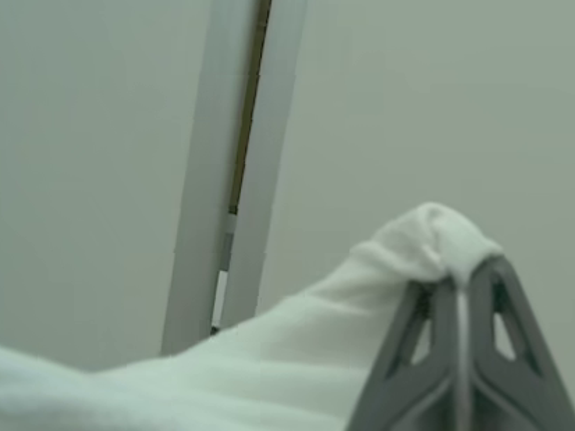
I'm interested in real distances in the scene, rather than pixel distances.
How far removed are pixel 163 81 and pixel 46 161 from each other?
0.130m

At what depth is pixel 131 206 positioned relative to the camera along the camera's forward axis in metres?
0.654

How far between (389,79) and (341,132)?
2.40 inches

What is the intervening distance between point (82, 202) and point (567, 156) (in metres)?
0.430

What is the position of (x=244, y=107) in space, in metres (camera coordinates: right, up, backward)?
(-0.035, 0.096, -0.638)

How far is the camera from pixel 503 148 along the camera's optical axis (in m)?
0.553

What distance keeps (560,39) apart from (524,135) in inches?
3.41

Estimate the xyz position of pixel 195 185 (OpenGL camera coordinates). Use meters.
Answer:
(-0.077, 0.026, -0.640)

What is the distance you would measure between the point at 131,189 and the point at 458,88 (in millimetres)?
304

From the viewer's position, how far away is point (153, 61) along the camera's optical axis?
650 millimetres

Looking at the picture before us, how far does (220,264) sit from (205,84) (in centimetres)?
16.1

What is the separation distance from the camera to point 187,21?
64.2 centimetres

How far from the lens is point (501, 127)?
55.4cm

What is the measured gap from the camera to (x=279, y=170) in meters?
0.610

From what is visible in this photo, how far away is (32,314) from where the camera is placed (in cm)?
67.9

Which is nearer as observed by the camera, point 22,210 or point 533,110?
point 533,110

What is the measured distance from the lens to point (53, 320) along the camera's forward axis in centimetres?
67.4

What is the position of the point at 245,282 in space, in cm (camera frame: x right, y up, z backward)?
(-3.3, -5.9, -61.7)

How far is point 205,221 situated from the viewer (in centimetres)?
63.6
